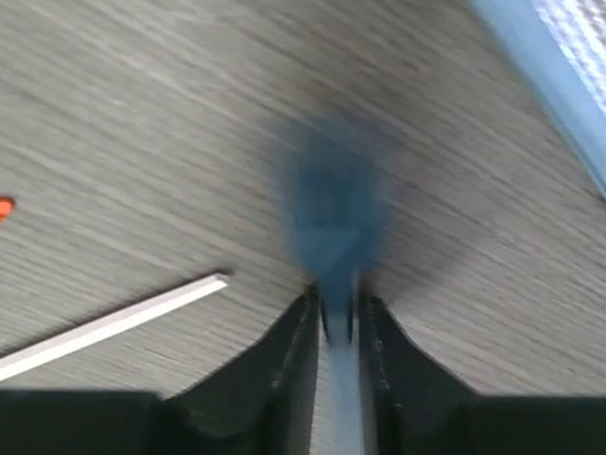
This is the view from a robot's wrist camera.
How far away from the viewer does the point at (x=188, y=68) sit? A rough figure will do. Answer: around 11 cm
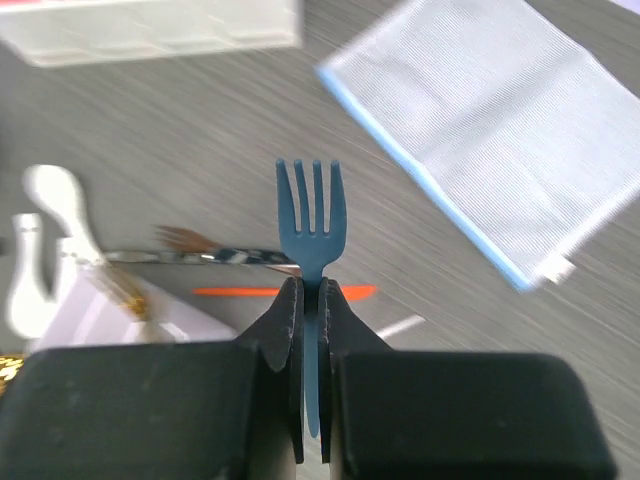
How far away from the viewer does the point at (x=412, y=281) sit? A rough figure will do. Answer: around 40 cm
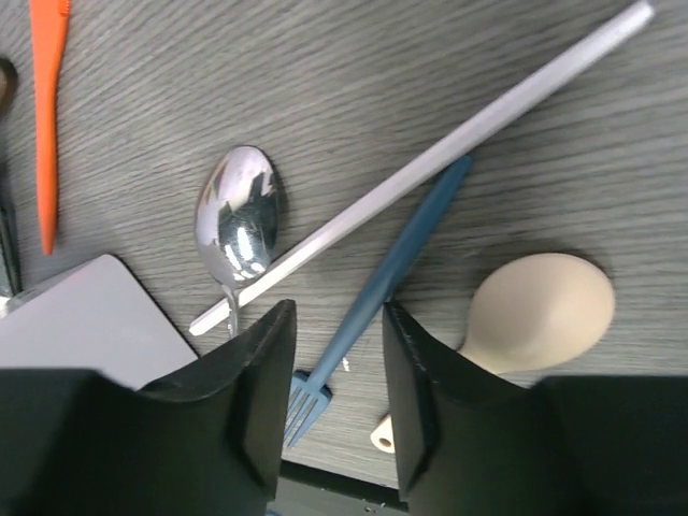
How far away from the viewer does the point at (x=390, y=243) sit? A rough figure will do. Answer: around 13 cm
